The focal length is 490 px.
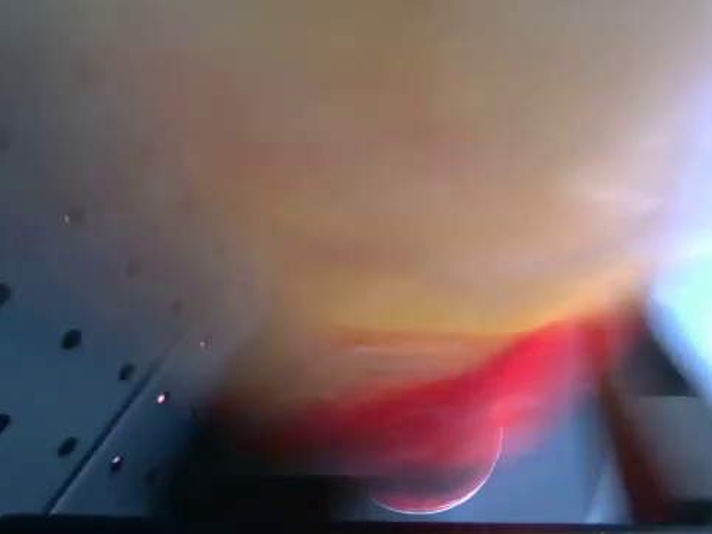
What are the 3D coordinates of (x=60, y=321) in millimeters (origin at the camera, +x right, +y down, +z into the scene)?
(-77, 14, 133)

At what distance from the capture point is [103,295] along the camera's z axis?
143 mm

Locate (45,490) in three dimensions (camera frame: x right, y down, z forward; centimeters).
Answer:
(-8.9, 6.4, 14.6)

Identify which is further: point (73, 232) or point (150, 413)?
point (150, 413)

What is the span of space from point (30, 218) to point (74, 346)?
39mm

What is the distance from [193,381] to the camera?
191mm

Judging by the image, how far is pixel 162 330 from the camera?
0.551 feet

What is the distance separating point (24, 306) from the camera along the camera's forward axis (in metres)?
0.124

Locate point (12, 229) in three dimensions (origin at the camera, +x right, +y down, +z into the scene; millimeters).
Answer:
(-77, -9, 117)

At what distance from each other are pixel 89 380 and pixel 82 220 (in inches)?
1.92

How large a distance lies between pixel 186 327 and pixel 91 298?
0.138 feet

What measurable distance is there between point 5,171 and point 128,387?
7.8cm

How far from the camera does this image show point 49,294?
0.129 meters

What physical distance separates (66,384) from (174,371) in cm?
4.2

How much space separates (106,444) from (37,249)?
71mm

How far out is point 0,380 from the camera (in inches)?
4.89

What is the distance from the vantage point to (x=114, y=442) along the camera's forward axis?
164 millimetres

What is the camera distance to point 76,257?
13.3 centimetres

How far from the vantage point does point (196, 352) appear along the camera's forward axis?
18.7 cm
